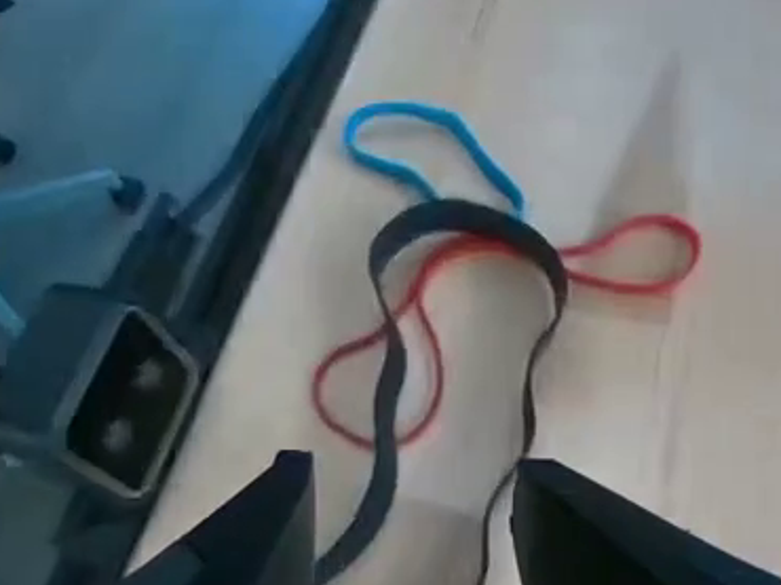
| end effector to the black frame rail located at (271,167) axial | 16.5 cm. |
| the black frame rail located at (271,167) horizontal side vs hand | Left. |
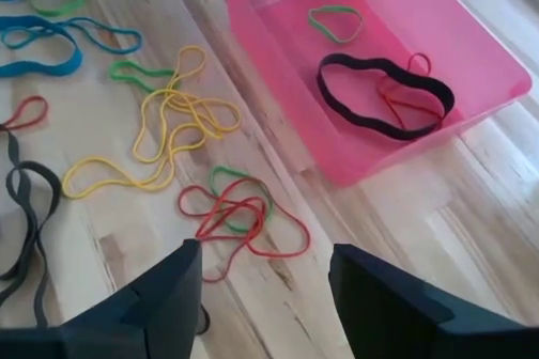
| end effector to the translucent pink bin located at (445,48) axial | 29.8 cm. |
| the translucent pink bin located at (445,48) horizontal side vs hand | Right. |
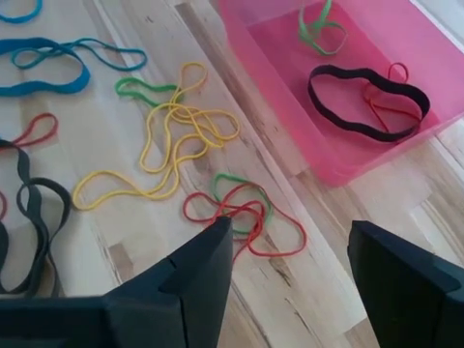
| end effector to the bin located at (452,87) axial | 26.0 cm. |
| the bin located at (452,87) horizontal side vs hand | Right. |
